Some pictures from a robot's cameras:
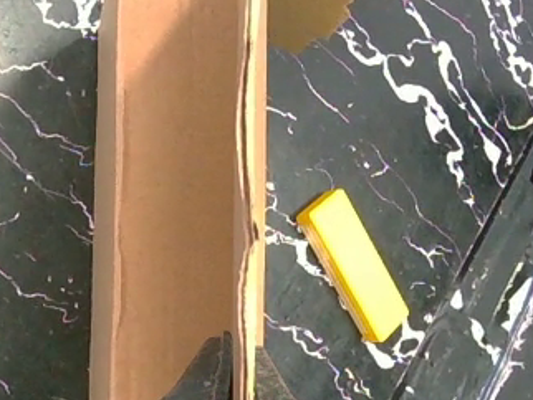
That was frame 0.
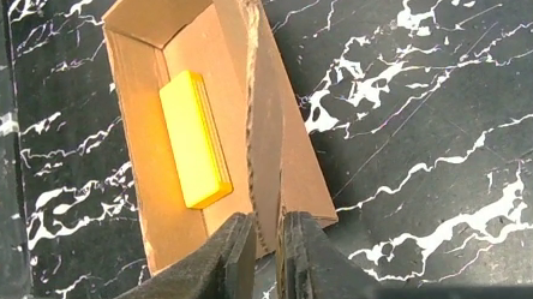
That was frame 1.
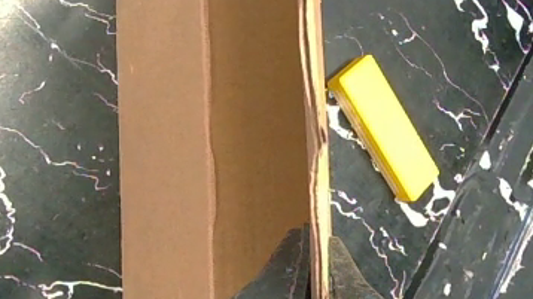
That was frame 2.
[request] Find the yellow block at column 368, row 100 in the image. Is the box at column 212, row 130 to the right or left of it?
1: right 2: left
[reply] 2
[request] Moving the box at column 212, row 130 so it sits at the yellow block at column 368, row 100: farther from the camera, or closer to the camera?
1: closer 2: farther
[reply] 2
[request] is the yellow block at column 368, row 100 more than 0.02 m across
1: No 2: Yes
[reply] 2
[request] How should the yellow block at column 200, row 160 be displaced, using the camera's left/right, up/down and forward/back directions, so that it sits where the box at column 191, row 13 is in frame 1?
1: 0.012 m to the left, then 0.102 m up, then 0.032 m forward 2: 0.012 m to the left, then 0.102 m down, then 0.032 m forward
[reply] 1
